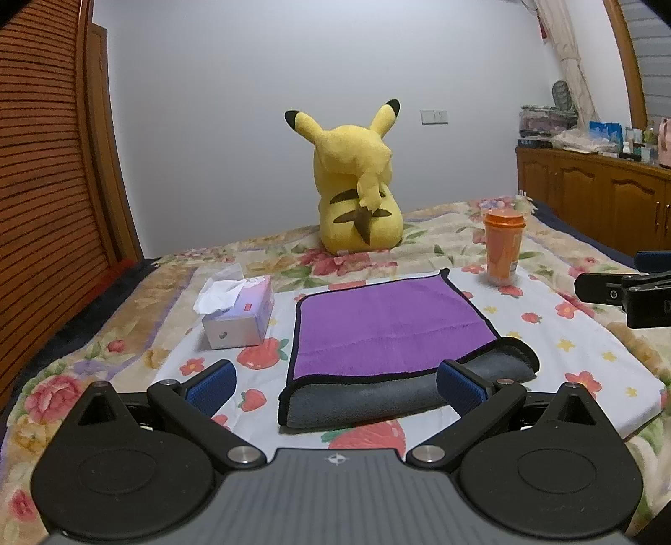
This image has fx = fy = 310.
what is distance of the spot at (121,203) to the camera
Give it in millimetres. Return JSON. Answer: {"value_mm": 1555}
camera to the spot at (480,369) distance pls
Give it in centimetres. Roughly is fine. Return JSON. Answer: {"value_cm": 33}
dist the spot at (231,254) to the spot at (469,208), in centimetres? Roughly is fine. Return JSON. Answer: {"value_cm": 88}
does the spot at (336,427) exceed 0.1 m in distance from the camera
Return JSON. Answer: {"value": true}
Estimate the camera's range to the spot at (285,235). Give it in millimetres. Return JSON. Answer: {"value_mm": 1093}
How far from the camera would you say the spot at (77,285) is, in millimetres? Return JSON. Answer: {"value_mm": 627}
